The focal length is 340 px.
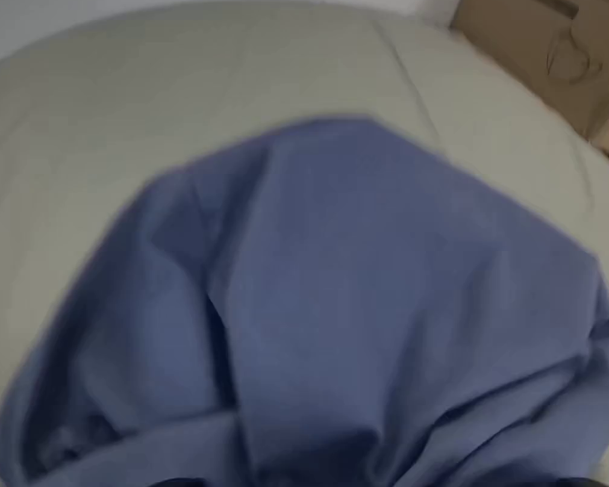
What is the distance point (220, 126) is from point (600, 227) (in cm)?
41.2

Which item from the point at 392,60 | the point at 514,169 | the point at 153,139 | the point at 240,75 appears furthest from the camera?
the point at 392,60

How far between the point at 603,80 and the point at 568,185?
33.6 centimetres

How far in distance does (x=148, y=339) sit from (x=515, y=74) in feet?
2.803

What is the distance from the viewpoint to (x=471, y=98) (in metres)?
0.437

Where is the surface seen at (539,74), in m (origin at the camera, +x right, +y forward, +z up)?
(0.466, 0.578, 0.404)

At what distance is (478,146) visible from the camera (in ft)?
1.106

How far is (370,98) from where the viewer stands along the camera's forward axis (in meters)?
0.362

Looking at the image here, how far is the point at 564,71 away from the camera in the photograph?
20.29 inches

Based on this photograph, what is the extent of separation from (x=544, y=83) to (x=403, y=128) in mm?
516

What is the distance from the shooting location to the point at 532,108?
500mm

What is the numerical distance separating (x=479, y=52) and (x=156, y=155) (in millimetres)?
776

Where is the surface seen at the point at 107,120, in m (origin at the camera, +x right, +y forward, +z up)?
(-0.193, 0.298, 0.128)

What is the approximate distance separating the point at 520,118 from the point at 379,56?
22.9 cm

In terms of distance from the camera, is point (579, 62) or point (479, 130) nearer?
point (479, 130)

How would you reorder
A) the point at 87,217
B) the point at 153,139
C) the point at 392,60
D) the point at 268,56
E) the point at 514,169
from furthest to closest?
1. the point at 392,60
2. the point at 268,56
3. the point at 514,169
4. the point at 153,139
5. the point at 87,217

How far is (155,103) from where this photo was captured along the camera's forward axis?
12.50 inches

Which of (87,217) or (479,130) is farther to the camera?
(479,130)

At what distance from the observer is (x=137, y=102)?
32.1cm

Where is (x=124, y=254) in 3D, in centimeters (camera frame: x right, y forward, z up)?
(-8.2, 14.6, -0.1)

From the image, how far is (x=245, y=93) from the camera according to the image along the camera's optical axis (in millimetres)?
337

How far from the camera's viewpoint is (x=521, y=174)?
1.049 feet

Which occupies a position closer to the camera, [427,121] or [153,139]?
[153,139]
